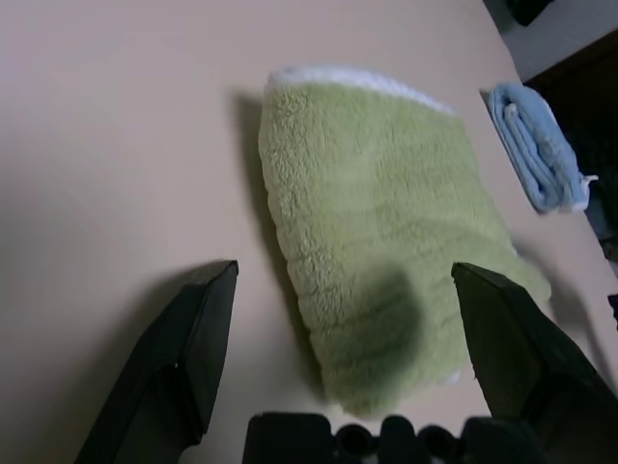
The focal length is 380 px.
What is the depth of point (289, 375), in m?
0.132
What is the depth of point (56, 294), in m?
0.092
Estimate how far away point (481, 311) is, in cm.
10.3
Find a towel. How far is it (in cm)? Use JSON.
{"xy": [379, 200], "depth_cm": 14.9}
